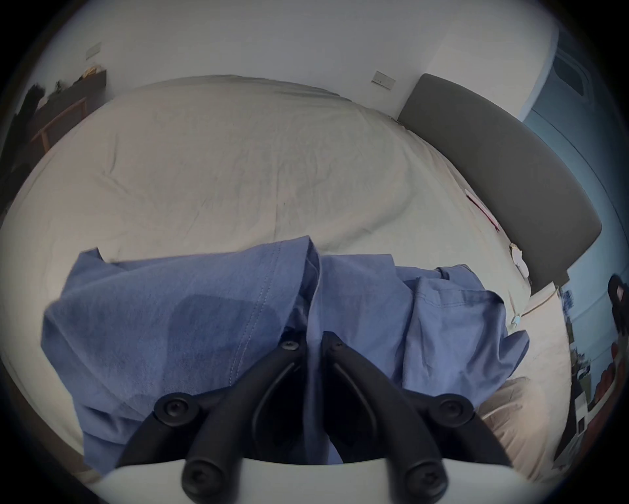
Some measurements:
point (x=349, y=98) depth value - 39.7 in
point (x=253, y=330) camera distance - 4.4 in
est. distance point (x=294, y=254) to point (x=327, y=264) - 1.1 in
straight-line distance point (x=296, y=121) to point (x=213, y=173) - 11.4 in
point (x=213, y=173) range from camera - 7.8 in
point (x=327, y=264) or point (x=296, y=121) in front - Point (x=327, y=264)
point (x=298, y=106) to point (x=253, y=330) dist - 24.9 in
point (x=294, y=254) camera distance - 5.4 in
